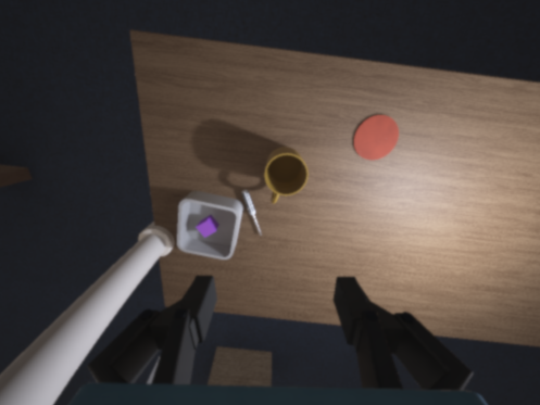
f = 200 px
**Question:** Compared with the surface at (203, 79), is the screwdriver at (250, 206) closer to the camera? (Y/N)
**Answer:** N

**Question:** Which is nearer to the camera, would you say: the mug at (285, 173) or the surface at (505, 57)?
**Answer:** The mug at (285, 173), it seems.

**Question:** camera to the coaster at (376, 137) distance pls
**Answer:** Maybe 0.443 m.

